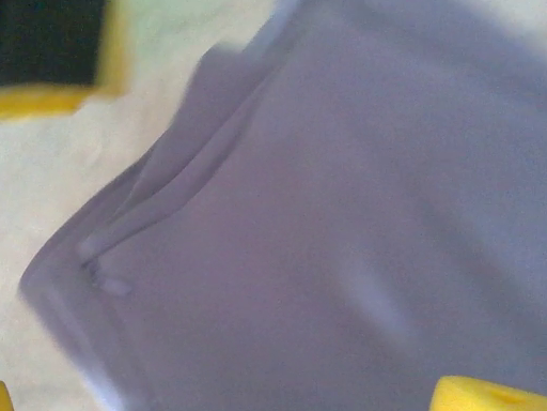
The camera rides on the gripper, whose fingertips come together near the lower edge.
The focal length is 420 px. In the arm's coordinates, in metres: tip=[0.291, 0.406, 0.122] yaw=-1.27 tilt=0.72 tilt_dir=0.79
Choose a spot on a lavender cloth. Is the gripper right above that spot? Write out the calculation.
Lavender cloth: pixel (332, 239)
Spot straight below the gripper: (310, 355)
Error right in the image ≈ 0.013 m
Error up in the image ≈ 0.053 m
Image right, in the arm's axes = (cos(yaw), sin(yaw)) = (cos(-1.27), sin(-1.27)) = (0.296, -0.955)
Image up, in the arm's axes = (-sin(yaw), cos(yaw)) = (0.955, 0.296)
Move = error right * image right + error up * image up = 0.013 * (0.296, -0.955) + 0.053 * (0.955, 0.296) = (0.054, 0.003) m
New position = tip + move = (0.291, 0.406) + (0.054, 0.003) = (0.345, 0.409) m
Length of the move = sqrt(0.054^2 + 0.003^2) = 0.054 m
Lined up (within 0.02 m)? 0.054 >= 0.02, so no
